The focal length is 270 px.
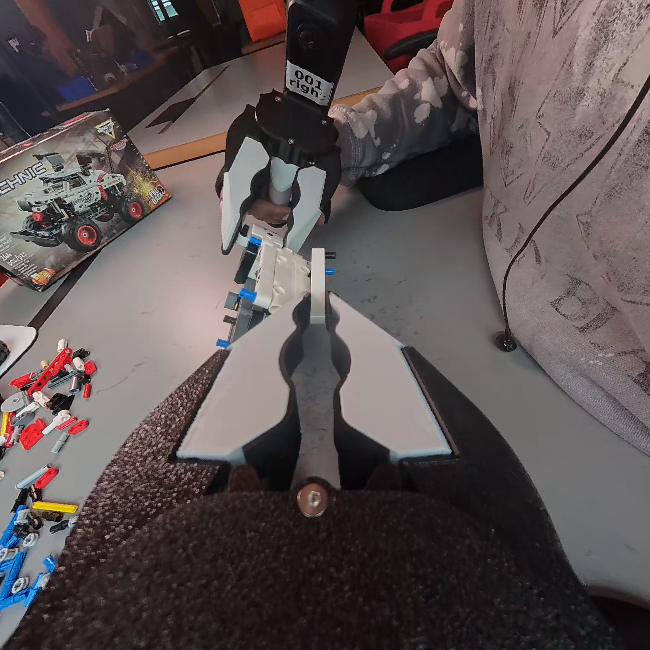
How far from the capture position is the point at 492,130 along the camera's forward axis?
0.217 m

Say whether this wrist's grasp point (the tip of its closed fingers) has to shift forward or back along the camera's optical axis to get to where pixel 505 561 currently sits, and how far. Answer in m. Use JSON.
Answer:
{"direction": "back", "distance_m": 0.108}

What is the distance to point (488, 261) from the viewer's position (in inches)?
9.84

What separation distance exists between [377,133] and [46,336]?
0.473m

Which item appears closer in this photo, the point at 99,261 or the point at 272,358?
the point at 272,358

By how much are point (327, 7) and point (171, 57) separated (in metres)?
4.532

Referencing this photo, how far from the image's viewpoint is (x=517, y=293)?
0.678ft

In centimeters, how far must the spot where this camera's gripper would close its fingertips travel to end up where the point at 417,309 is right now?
11.9

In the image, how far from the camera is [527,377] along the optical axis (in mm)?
185

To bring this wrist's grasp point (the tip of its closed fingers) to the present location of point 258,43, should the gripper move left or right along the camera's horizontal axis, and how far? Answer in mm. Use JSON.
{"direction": "left", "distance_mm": 486}

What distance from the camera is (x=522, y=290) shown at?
0.204 metres

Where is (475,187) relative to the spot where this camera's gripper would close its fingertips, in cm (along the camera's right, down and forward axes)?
(18.0, -14.9, 17.3)

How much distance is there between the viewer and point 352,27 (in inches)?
6.98

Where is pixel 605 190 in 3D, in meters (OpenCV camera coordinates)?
(0.137, -0.066, 0.133)

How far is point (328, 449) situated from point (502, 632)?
0.511 feet

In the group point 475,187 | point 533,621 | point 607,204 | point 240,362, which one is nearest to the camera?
point 533,621

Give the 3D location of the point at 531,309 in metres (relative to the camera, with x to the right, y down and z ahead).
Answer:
(0.148, -0.011, 0.196)

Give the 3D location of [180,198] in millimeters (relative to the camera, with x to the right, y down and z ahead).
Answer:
(-273, -240, 515)

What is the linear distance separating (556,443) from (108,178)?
631 millimetres

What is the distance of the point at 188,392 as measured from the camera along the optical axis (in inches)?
3.13

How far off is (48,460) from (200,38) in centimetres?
404.9

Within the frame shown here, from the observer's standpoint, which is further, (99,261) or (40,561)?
(99,261)

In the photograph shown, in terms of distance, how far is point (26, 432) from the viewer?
9.91 inches

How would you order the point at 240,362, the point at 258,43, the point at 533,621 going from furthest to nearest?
the point at 258,43, the point at 240,362, the point at 533,621

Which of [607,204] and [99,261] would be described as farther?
[99,261]

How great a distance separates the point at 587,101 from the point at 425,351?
16.0 centimetres

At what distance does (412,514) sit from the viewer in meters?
0.050
